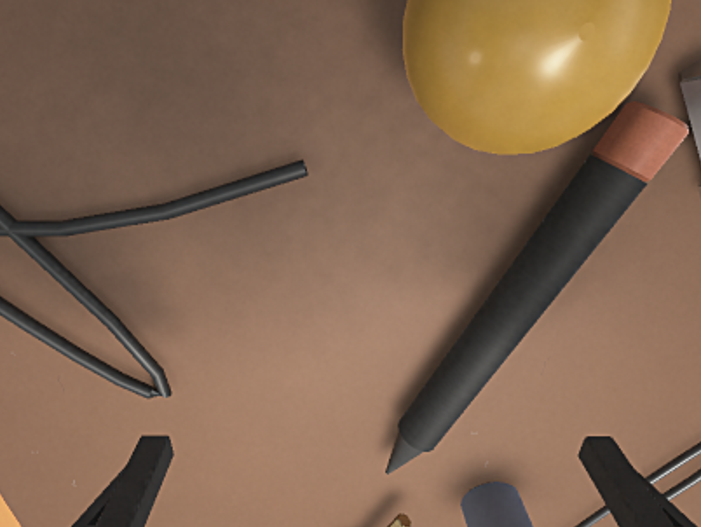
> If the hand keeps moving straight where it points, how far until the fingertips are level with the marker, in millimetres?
about 27 millimetres
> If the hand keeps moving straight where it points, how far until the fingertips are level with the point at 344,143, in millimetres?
about 37 millimetres
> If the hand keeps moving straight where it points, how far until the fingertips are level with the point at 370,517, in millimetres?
about 44 millimetres
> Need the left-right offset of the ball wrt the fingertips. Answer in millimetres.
right: 19 millimetres
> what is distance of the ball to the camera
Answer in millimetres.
about 63 millimetres
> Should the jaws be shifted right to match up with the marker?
yes
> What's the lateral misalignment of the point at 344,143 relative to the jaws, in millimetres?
left: 8 millimetres
